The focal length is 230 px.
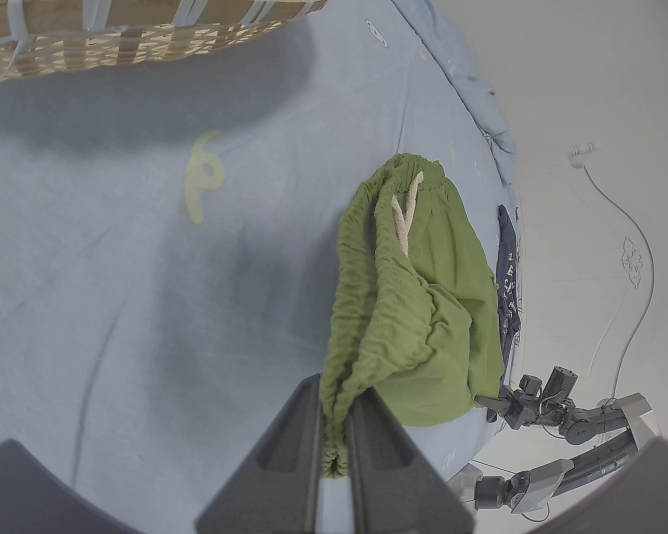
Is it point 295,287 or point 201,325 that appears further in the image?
point 295,287

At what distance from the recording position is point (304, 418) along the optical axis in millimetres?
68

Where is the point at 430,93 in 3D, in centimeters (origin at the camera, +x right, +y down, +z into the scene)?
(17.8, -31.7, 34.6)

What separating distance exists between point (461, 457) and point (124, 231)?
0.621 metres

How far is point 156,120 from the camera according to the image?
0.087m

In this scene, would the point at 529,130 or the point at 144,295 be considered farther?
the point at 529,130

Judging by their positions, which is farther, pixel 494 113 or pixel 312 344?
pixel 494 113

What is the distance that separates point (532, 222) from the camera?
0.946 m

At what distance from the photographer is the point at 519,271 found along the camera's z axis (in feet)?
3.004

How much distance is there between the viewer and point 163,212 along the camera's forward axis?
0.092 meters

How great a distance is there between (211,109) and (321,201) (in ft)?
0.298

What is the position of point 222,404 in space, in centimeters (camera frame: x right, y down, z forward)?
(-5.8, 7.2, 10.4)

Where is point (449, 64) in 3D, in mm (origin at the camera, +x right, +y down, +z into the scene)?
(303, -528, 446)

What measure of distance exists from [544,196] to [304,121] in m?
1.387

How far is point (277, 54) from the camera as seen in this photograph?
13.5 centimetres

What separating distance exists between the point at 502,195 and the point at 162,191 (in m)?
1.017

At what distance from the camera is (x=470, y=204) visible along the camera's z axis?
41.6cm

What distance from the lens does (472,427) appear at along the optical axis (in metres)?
0.409

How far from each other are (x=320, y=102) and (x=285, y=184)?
0.280 ft

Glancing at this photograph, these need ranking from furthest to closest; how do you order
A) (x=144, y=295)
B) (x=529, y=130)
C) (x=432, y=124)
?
1. (x=529, y=130)
2. (x=432, y=124)
3. (x=144, y=295)

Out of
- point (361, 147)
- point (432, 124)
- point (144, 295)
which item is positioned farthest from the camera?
point (432, 124)

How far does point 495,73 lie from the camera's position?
1022mm

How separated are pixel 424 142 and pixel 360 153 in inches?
6.31
